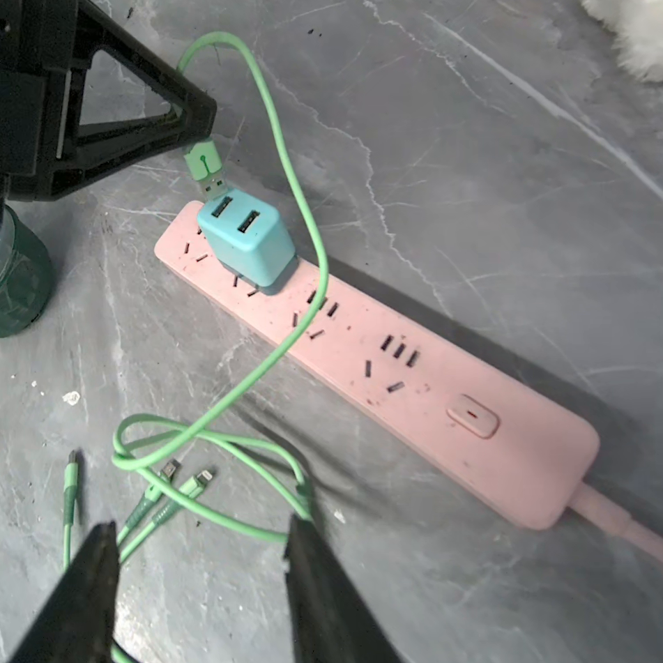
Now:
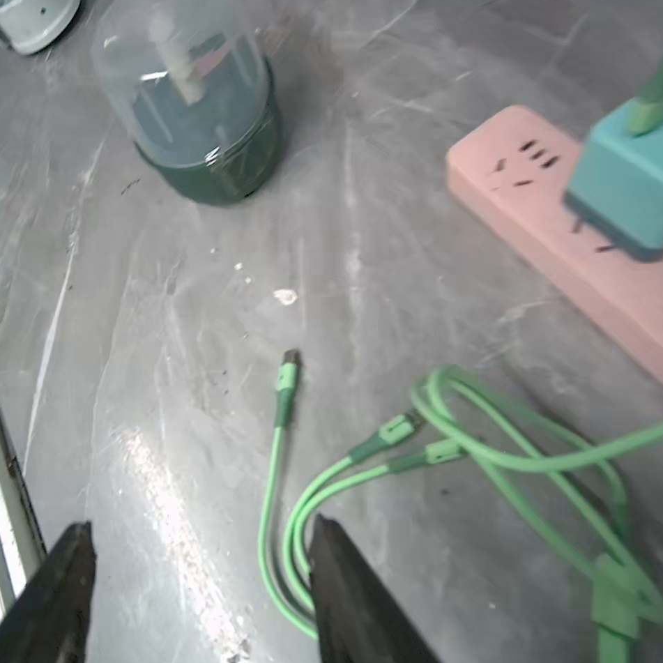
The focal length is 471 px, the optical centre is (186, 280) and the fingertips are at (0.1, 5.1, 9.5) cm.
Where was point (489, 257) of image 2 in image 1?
[207, 316]
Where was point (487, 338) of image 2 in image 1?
[213, 383]
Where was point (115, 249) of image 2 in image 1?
out of view
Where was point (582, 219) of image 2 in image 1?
[237, 275]
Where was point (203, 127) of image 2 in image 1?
out of view
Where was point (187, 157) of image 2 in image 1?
out of view
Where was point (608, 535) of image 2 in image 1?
[303, 512]
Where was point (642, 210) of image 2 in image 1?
[245, 263]
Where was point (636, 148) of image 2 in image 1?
[217, 224]
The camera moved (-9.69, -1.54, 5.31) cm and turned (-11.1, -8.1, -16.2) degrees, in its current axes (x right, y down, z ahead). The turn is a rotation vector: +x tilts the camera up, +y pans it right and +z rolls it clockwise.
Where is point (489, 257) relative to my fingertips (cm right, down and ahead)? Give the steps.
Match in image 1: (207, 316)
Lens distortion: small
With the camera's turn undone = (207, 316) rotated by (11.1, 8.1, 16.2) degrees = (276, 239)
Parallax in x = 276 - 489 = -213 px
Pixels from centre = 276 - 186 = 90 px
Depth = (focal length × move right - pixels from centre × move ahead) / parallax = (471 × (-9.69) - 90 × 5.31) / (-213) = (-4563.99 - 477.9) / (-213) = -5041.89 / (-213) = 23.7 cm
Right of the camera ≈ 15.2 cm
Down from the camera ≈ -1.0 cm
From the fingertips = (right, down, depth) - fingertips = (15.2, -1.0, 23.7) - (0.1, 5.1, 9.5) = (15.1, -6.1, 14.2) cm
Between the fingers? no
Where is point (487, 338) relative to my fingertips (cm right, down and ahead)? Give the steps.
Match in image 1: (213, 383)
Lens distortion: small
With the camera's turn undone = (213, 383) rotated by (11.1, 8.1, 16.2) degrees = (262, 305)
Parallax in x = 262 - 487 = -225 px
Pixels from centre = 262 - 186 = 76 px
Depth = (focal length × move right - pixels from centre × move ahead) / parallax = (471 × (-9.69) - 76 × 5.31) / (-225) = (-4563.99 - 403.56) / (-225) = -4967.55 / (-225) = 22.1 cm
Right of the camera = (x - centre x) × depth / focal length = (487 - 186) × 22.1 / 471 = 14.1 cm
Down from the camera = (y - centre y) × depth / focal length = (338 - 280) × 22.1 / 471 = 2.7 cm
From the fingertips = (right, down, depth) - fingertips = (14.1, 2.7, 22.1) - (0.1, 5.1, 9.5) = (14.0, -2.4, 12.6) cm
Between the fingers? no
